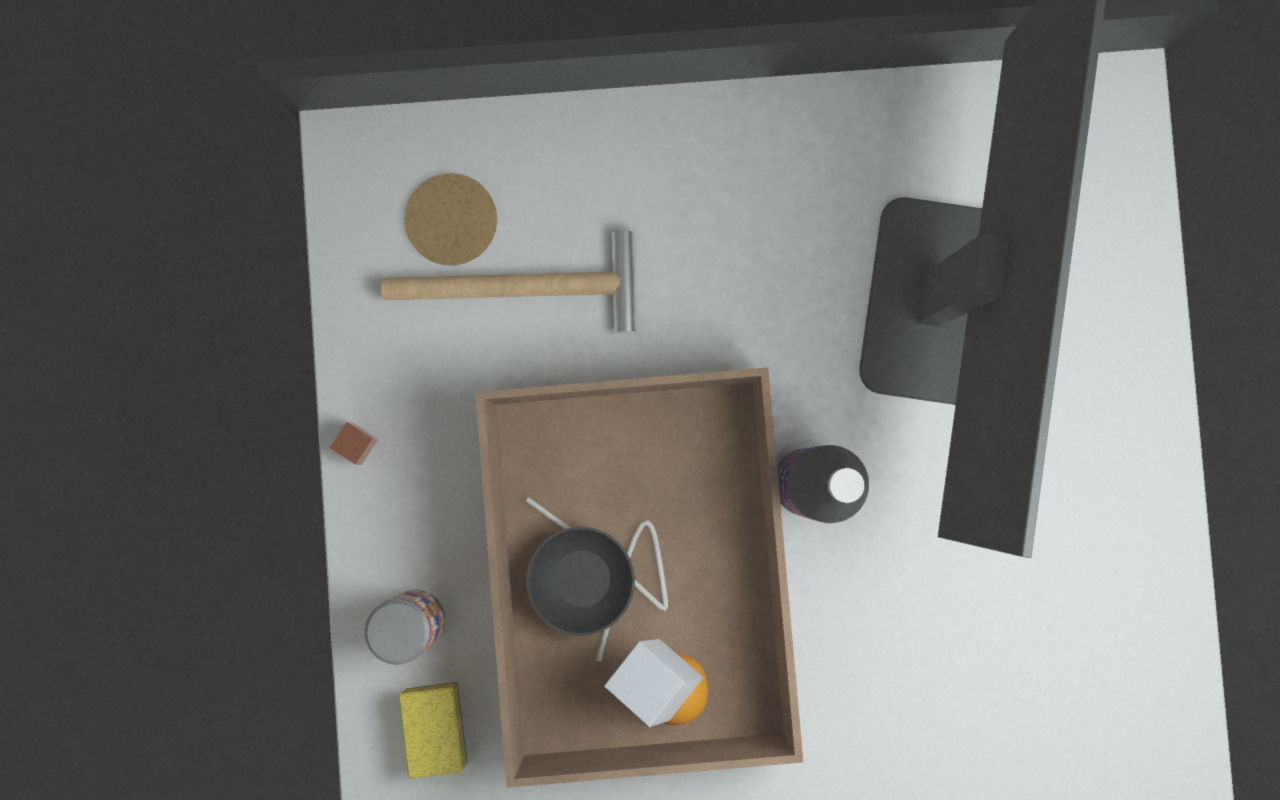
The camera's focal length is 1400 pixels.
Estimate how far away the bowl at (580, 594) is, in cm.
150.4
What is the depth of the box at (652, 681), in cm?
141.9
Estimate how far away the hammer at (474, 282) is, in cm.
153.2
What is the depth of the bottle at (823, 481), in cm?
134.5
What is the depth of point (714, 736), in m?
1.524
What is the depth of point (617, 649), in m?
1.529
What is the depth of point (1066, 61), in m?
1.168
